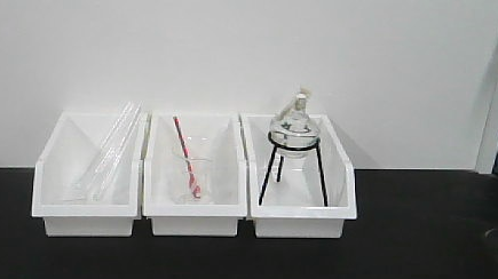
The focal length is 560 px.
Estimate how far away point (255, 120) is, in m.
1.001
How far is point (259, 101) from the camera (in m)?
0.998
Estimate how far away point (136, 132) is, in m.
0.971
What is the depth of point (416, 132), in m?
1.032
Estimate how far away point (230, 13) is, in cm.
93.8
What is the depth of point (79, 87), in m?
0.990
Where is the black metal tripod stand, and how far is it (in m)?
(279, 164), 1.022 m
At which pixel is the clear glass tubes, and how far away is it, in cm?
(112, 154), 100.4 cm
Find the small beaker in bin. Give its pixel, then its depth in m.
(182, 191), 0.966 m
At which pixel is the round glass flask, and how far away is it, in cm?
(293, 130), 90.6 cm
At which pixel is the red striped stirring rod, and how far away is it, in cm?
(196, 189), 96.2 cm
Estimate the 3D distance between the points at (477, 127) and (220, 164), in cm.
46.8
